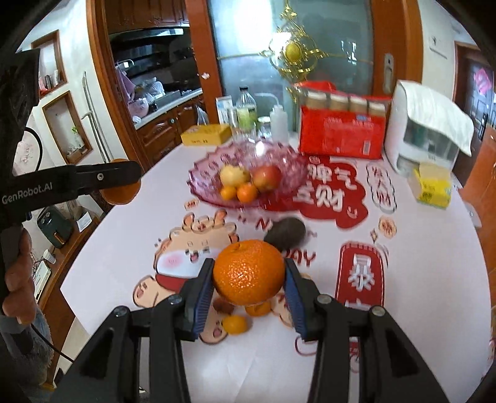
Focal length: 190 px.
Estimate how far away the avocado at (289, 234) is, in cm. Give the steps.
Actual span ≈ 6.0 cm
Edge pixels: (272, 224), (301, 242)
Apparent span = √((301 − 272)² + (242 − 224)²) = 34 px
Depth = focal length × actual span ÷ apparent span = 190 × 6.0 ÷ 34 = 33.5 cm
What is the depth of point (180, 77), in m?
1.718
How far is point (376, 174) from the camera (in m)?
0.467
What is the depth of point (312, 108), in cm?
44.9
